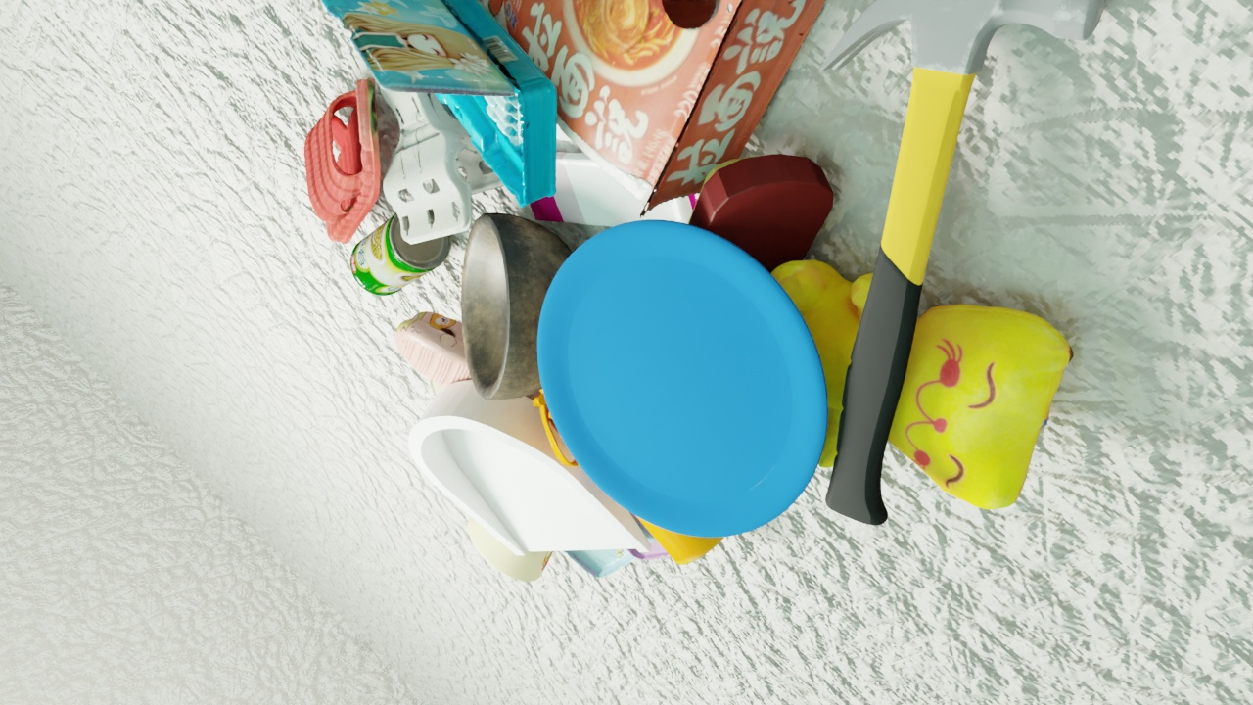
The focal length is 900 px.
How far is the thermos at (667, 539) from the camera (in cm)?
86.2
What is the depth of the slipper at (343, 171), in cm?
88.2
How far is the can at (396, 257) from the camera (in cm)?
93.4
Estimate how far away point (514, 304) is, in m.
0.752
